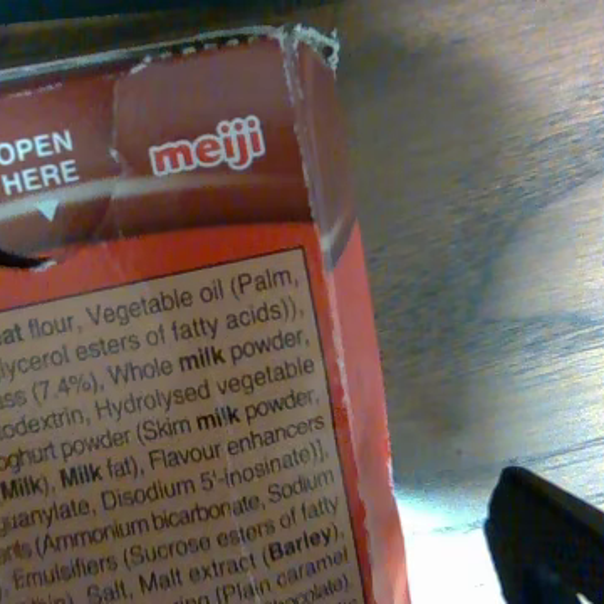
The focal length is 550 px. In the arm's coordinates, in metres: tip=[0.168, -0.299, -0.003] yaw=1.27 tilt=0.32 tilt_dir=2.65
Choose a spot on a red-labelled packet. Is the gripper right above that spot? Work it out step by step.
Red-labelled packet: at (79, 430)
Going straight down, the gripper lands at: (222, 472)
Offset right in the image: about -0.017 m
Offset up in the image: about 0.026 m
Image right, in the arm's axes = (cos(yaw), sin(yaw)) = (cos(1.27), sin(1.27)) = (0.296, 0.955)
Image up, in the arm's axes = (-sin(yaw), cos(yaw)) = (-0.955, 0.296)
Move = offset right * image right + offset up * image up = -0.017 * (0.296, 0.955) + 0.026 * (-0.955, 0.296) = (-0.030, -0.009) m
New position = tip + move = (0.168, -0.299) + (-0.030, -0.009) = (0.138, -0.308) m
Length of the move = sqrt((-0.030)^2 + (-0.009)^2) = 0.031 m
Lined up (within 0.02 m)? 0.031 >= 0.02, so no
